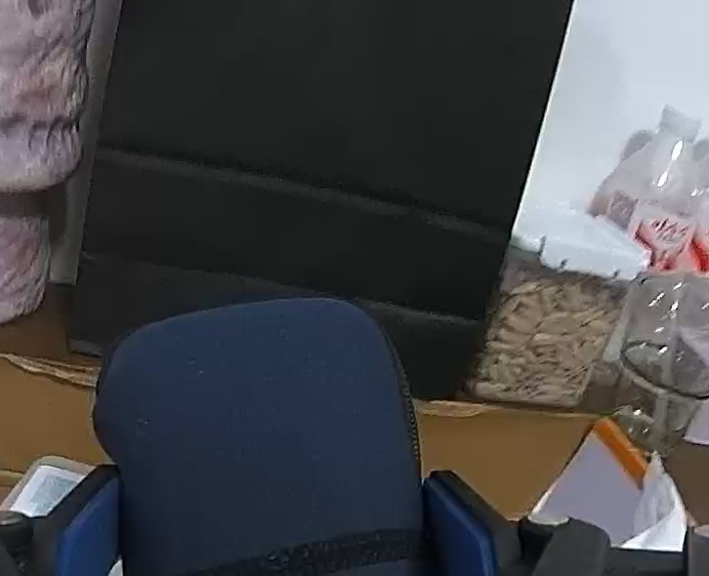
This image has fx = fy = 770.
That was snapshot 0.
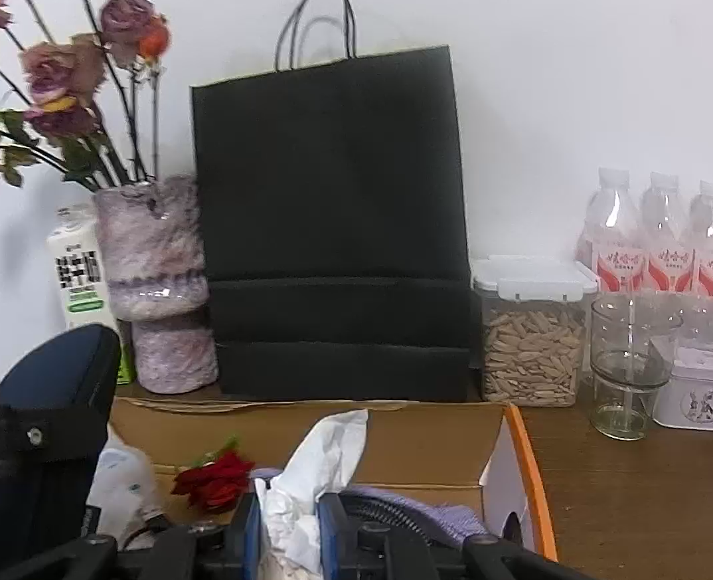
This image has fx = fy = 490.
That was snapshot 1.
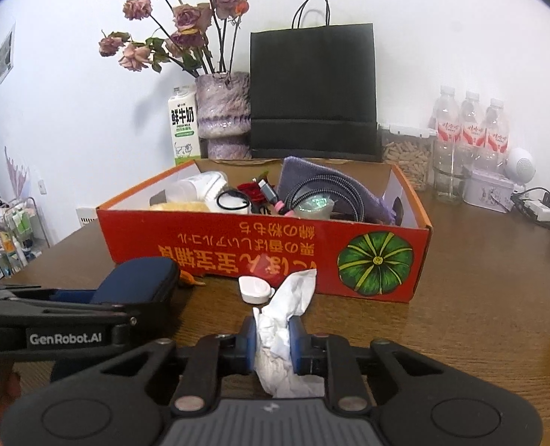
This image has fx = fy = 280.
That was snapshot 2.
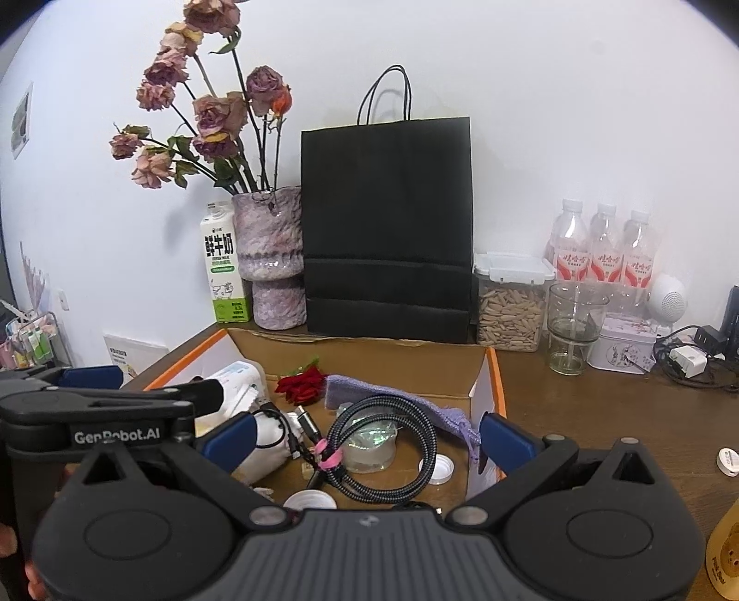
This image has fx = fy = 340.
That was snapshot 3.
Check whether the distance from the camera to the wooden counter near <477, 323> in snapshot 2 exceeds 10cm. Yep.
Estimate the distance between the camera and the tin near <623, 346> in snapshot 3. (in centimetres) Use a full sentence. The z-distance from the camera to the tin near <623, 346> in snapshot 3 is 39.1cm.
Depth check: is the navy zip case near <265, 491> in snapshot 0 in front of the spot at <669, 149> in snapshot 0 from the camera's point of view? Yep.
